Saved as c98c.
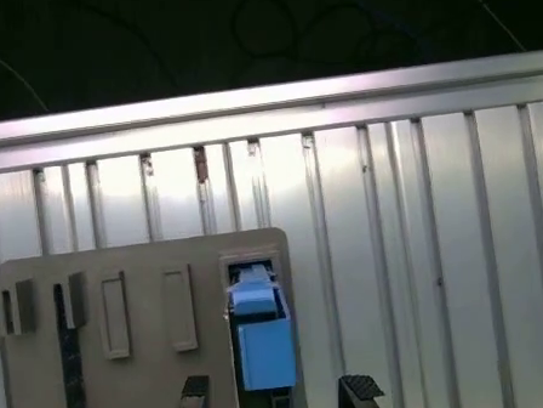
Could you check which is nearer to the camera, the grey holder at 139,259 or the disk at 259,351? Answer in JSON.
{"estimate": "disk"}
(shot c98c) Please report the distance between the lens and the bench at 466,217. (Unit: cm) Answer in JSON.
{"estimate_cm": 36}
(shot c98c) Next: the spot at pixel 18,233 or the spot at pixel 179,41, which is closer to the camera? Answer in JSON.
{"estimate": "spot at pixel 18,233"}
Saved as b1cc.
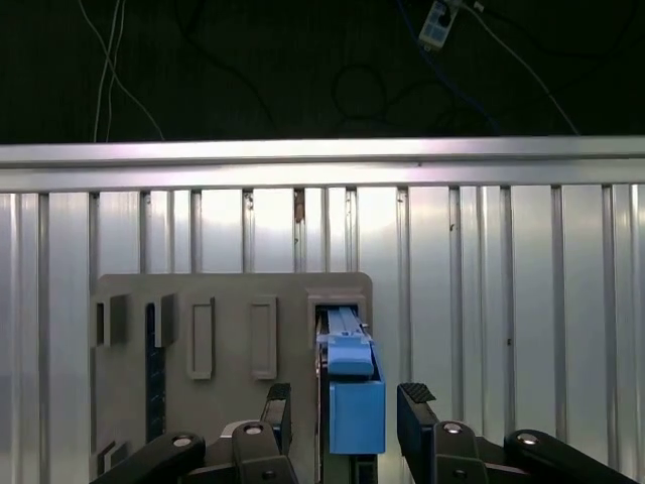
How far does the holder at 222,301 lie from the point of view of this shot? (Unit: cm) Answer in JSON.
{"estimate_cm": 30}
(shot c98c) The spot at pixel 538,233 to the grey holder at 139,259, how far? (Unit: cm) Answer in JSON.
{"estimate_cm": 29}
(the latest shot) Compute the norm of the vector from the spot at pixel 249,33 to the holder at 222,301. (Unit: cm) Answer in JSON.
{"estimate_cm": 108}
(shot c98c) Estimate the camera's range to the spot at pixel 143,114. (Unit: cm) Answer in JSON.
{"estimate_cm": 35}
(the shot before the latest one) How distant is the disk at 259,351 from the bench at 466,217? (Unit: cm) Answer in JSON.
{"estimate_cm": 23}
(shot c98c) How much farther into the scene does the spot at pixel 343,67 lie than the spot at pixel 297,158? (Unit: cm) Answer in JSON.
{"estimate_cm": 84}
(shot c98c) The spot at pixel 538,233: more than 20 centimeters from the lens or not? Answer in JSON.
{"estimate": true}
